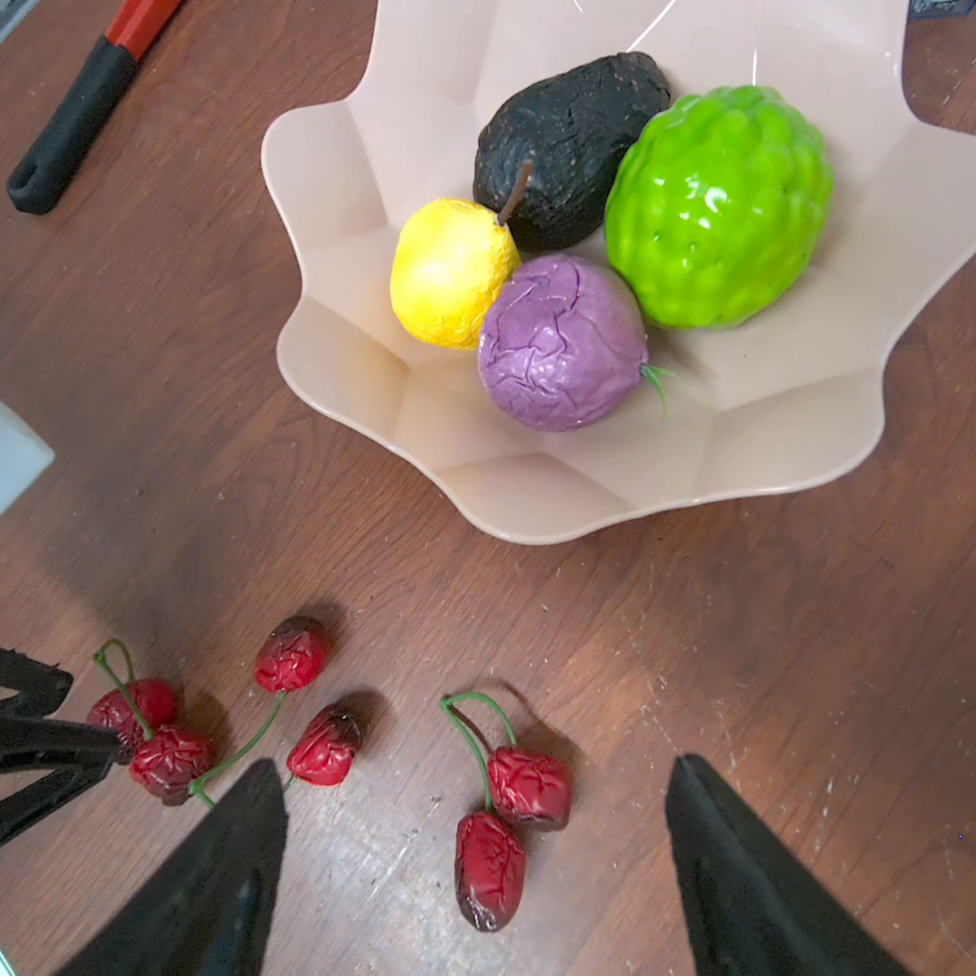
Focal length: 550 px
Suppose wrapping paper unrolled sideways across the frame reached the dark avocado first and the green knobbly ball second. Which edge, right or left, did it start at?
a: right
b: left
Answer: b
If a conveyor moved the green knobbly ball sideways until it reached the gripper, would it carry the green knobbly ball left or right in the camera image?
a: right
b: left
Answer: b
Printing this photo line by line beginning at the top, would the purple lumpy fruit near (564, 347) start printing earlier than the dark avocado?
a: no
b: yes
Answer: a
